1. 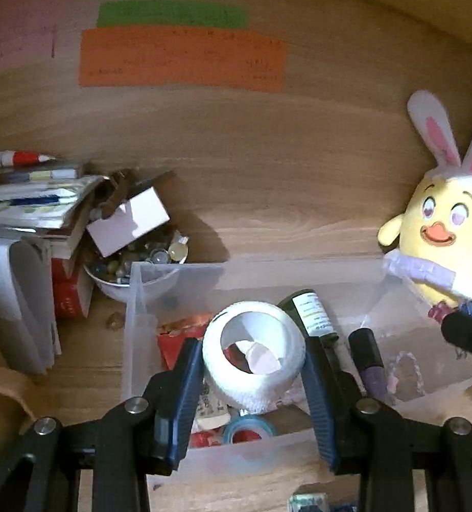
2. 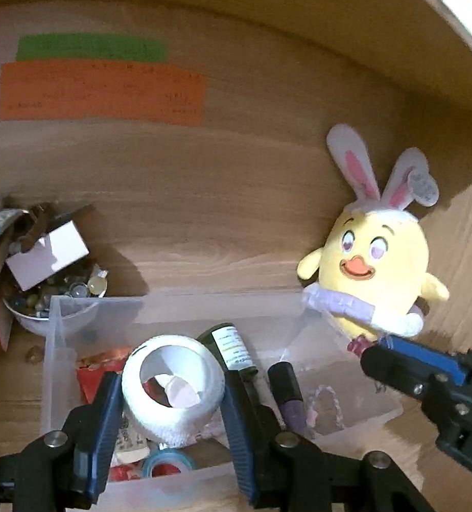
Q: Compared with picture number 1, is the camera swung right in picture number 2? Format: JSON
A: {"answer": "yes"}
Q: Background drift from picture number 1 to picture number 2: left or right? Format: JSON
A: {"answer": "left"}
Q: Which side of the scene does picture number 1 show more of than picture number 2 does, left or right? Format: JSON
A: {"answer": "left"}
